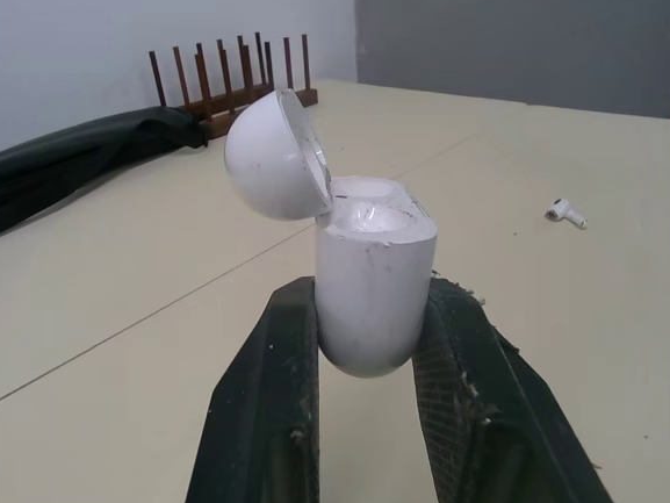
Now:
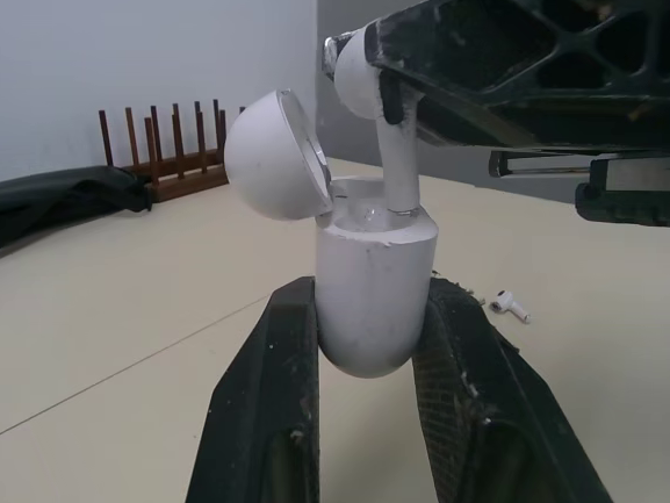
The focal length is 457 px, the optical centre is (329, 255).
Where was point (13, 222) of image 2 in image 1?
[89, 163]
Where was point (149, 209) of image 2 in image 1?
[205, 146]
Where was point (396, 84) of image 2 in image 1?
moved
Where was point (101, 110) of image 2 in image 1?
[151, 52]
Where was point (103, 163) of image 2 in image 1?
[158, 104]
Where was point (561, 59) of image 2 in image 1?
moved
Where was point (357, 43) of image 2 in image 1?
out of view
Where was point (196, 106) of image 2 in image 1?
[239, 40]
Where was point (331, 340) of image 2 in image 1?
on the gripper
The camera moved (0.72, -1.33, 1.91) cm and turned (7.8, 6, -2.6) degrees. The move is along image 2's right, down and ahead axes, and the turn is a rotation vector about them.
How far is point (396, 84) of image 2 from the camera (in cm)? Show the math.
In image 1: it moved, so can't triangulate
Estimated depth ≈ 6.4 cm
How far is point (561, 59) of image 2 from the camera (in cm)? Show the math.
In image 1: it moved, so can't triangulate
Estimated depth ≈ 6.0 cm
